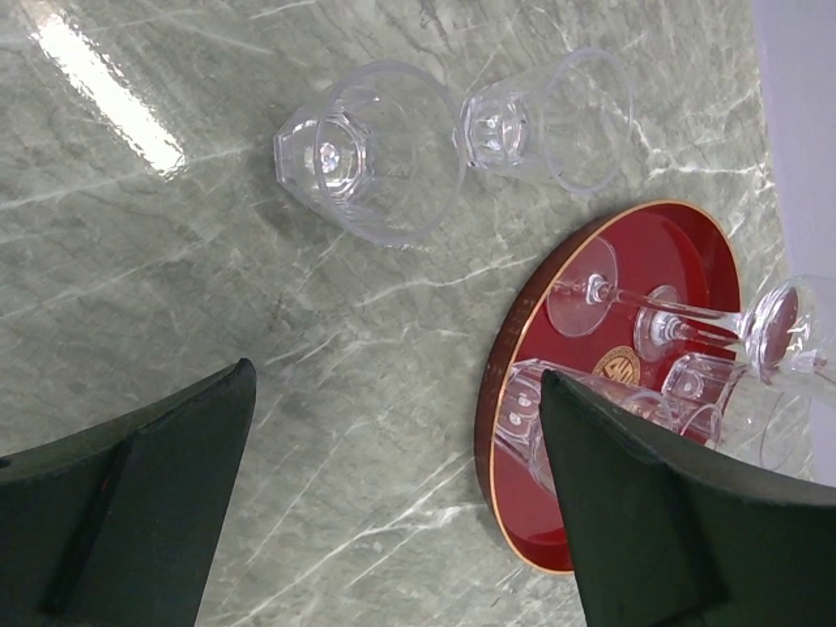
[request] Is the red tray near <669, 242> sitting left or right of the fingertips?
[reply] right
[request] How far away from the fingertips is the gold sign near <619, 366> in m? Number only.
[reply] 0.313
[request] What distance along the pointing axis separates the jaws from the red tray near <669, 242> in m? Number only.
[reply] 0.230
